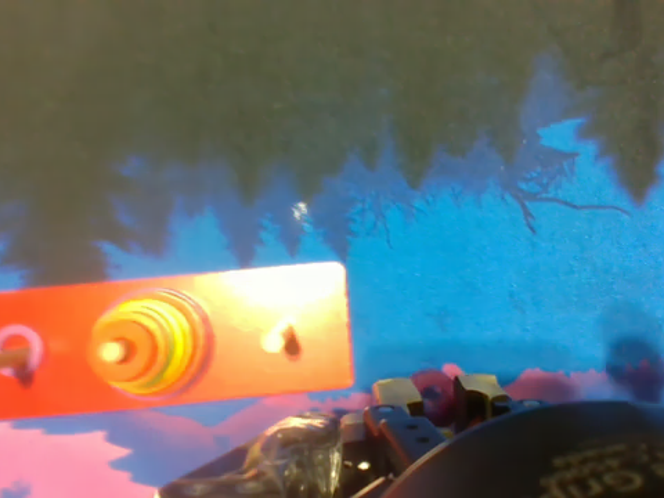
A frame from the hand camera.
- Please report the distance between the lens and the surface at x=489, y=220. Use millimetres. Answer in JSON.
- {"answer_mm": 304}
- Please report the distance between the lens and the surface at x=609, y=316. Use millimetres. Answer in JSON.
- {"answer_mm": 301}
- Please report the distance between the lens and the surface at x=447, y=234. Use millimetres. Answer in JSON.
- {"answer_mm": 304}
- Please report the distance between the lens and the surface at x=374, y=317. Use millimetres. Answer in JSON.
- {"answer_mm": 300}
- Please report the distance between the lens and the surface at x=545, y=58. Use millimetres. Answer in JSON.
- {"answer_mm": 311}
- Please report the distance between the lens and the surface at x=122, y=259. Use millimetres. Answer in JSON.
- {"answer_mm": 302}
